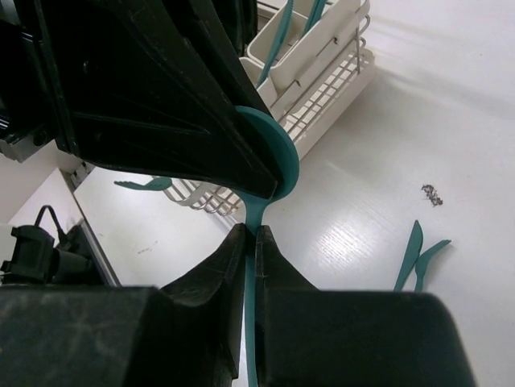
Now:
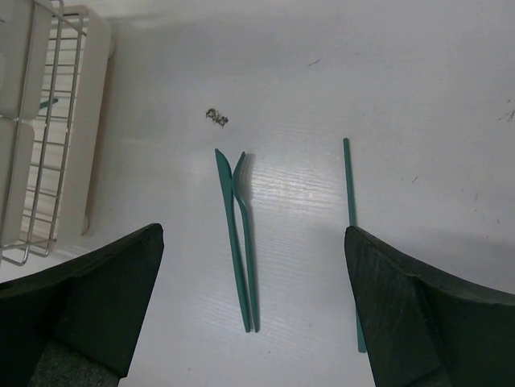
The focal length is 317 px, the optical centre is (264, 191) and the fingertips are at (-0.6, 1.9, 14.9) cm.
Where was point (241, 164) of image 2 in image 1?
[437, 249]
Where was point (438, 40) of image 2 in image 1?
out of view
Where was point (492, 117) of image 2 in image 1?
out of view
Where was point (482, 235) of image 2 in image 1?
out of view
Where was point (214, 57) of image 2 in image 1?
[457, 146]
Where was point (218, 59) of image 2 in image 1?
[461, 149]
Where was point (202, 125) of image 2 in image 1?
[413, 193]
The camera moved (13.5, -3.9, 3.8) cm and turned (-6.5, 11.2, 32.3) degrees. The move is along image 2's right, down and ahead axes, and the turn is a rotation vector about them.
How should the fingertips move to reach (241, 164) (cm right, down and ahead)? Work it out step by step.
Match in image 1: (437, 249)
Lens distortion: small
Without the rotation = (437, 249) rotated by (6.5, -11.2, -32.3) degrees = (361, 134)
Parallax in x = 361 - 241 = 120 px
Pixels from centre = 361 - 264 = 97 px
Depth = (focal length · move right - pixels from centre · move ahead) / parallax = (317 · 13.5 - 97 · 3.8) / 120 = (4279.5 - 368.6) / 120 = 3910.9 / 120 = 32.6 cm
Right of the camera = (x - centre x) · depth / focal length = (241 - 264) · 32.6 / 317 = -2.4 cm
Down from the camera = (y - centre y) · depth / focal length = (164 - 191) · 32.6 / 317 = -2.8 cm
Offset = (right, down, depth) - fingertips = (-2.4, -2.8, 32.6) - (-0.6, 1.9, 14.9) = (-1.8, -4.7, 17.7) cm
Between the fingers? no
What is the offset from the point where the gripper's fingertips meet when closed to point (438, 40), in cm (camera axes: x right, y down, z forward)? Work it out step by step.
Match in image 1: out of view, so can't triangulate
Depth by eye ≈ 26.3 cm
Right of the camera ≈ 14.6 cm
Down from the camera ≈ -12.7 cm
Offset = (right, down, depth) - fingertips = (14.6, -12.7, 26.3) - (-0.6, 1.9, 14.9) = (15.2, -14.6, 11.4) cm
Between the fingers? no
